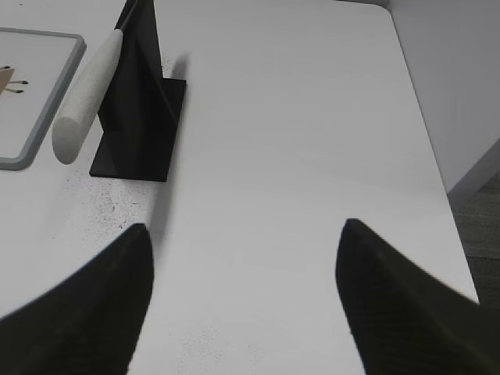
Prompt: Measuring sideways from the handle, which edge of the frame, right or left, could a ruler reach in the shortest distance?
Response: left

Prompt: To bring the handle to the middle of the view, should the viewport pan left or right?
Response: left

